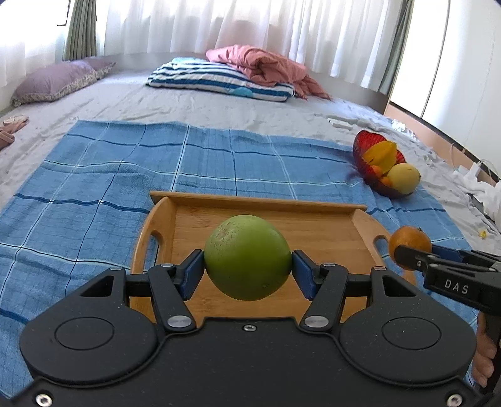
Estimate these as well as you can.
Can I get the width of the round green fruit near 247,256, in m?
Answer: I'd put it at 0.053 m.
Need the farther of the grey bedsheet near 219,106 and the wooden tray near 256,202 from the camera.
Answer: I'd go with the grey bedsheet.
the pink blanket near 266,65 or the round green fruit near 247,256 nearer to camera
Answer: The round green fruit is nearer the lens.
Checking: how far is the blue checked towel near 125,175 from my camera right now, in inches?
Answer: I'd estimate 14.2 in.
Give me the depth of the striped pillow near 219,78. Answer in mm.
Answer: Approximately 960 mm.
